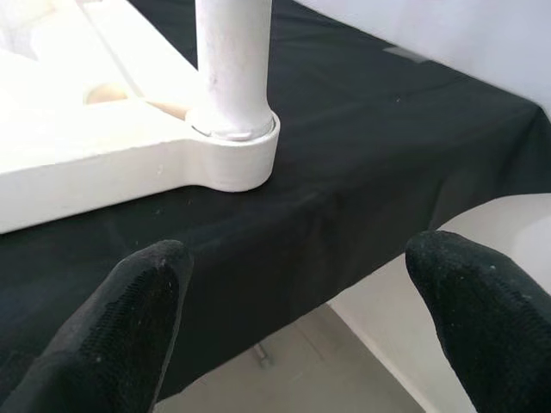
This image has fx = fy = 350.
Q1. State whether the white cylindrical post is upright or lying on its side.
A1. The white post is upright.

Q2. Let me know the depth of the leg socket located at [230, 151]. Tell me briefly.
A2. Maybe 224mm.

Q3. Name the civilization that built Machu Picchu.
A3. Machu Picchu was built by the Inca.

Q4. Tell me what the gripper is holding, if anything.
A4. Nothing; it's empty.

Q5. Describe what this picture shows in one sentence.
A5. Two dark, fabric-covered gripper fingers reach toward a white object with an upright cylindrical post, which rests on a surface covered in black cloth.

